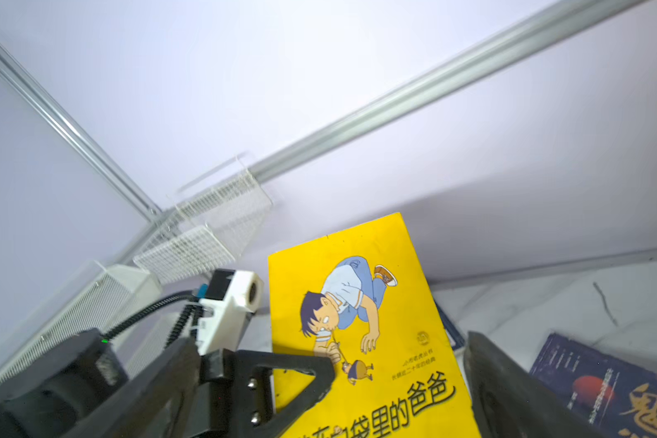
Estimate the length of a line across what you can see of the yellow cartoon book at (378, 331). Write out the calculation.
Real size: about 15.4 cm
Edge pixels: (272, 338), (443, 328)
Size in pixels = sqrt((443 - 272)^2 + (338 - 328)^2) = 171 px
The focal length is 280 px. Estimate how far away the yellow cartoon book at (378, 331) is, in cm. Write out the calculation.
Depth = focal length * real size / size in pixels = 280 * 15.4 / 171 = 25.2 cm
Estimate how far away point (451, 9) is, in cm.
35.1
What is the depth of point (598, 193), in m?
0.430
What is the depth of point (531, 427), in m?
0.064
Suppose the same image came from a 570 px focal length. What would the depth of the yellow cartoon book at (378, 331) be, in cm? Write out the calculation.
Depth = focal length * real size / size in pixels = 570 * 15.4 / 171 = 51.3 cm
